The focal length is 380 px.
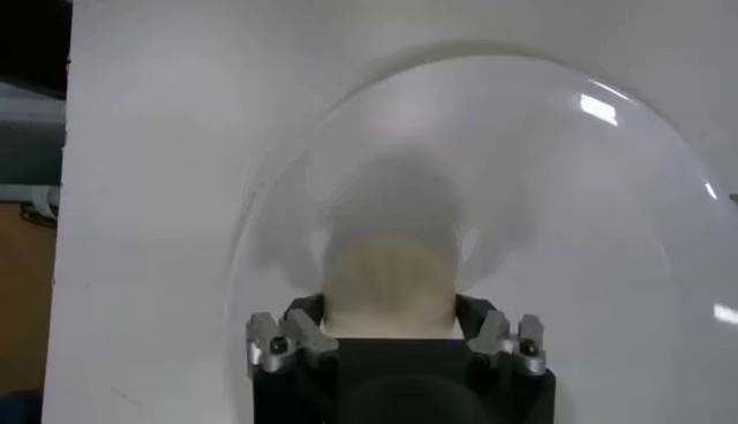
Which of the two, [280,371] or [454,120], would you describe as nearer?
[280,371]

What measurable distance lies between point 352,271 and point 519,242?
108 mm

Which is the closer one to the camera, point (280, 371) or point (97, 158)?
point (280, 371)

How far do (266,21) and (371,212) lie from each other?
14.2 cm

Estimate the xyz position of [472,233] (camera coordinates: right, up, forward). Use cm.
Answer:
(6.3, -1.2, 24.0)

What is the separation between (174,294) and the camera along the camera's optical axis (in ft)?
0.77

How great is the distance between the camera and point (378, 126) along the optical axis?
0.754ft

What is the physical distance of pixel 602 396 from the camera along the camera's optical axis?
240mm

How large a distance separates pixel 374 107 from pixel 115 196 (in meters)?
0.17

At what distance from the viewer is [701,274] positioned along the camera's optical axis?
24.1cm

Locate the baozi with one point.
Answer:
(390, 277)

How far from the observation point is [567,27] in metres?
0.25

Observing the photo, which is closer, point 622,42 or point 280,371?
point 280,371

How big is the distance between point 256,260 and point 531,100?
194mm

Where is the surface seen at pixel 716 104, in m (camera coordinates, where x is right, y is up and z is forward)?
(0.228, 0.073, 0.249)

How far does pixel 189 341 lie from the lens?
0.23 meters

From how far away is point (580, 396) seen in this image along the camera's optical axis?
0.24 m

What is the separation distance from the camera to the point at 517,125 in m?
0.23
